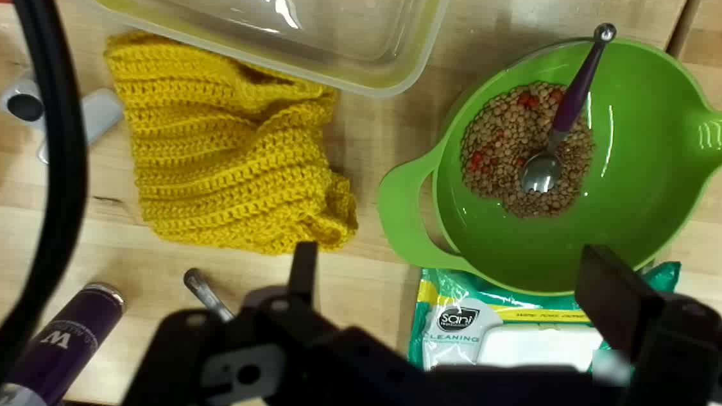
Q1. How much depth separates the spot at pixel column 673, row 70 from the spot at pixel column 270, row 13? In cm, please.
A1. 6.6 cm

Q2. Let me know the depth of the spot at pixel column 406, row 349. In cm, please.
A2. 49.4 cm

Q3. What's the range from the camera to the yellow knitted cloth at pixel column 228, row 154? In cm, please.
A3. 34.5 cm

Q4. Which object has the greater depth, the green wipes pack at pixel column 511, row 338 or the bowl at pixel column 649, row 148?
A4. the green wipes pack

